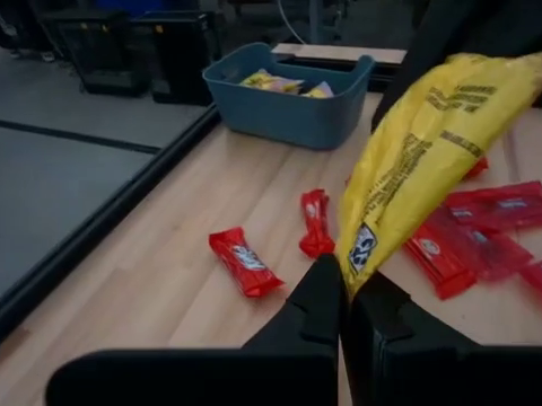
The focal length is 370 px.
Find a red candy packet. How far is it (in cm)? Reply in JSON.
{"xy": [255, 280], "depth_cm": 30.2}
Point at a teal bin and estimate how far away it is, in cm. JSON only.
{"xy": [306, 122], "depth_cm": 43.3}
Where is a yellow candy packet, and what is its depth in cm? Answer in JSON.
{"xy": [459, 107], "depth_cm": 7.6}
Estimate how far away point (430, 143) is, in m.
0.077
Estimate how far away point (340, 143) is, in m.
0.465
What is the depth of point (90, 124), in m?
2.328
